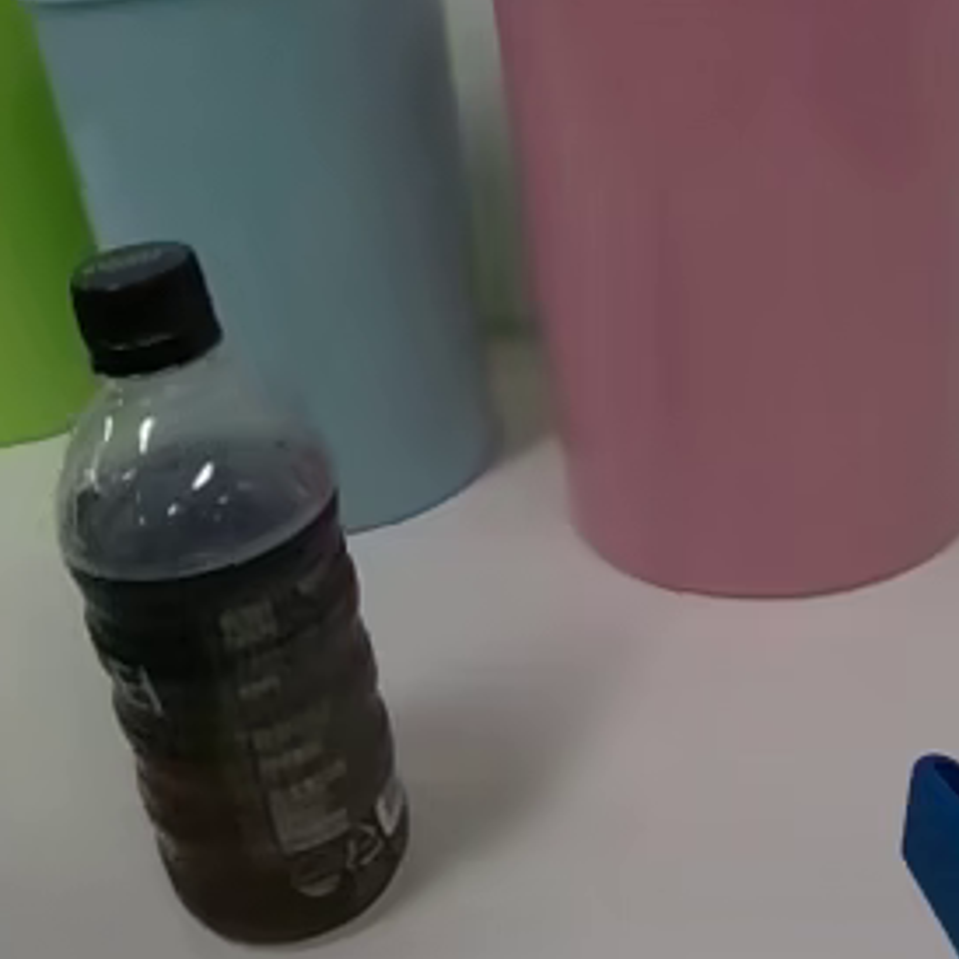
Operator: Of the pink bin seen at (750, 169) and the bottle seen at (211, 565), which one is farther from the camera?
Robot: Of the bottle seen at (211, 565) and the pink bin seen at (750, 169), the camera is farther from the pink bin.
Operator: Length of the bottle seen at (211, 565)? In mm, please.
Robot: The physical length of the bottle seen at (211, 565) comes to roughly 183 mm.
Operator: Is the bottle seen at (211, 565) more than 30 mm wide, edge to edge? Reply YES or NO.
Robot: YES
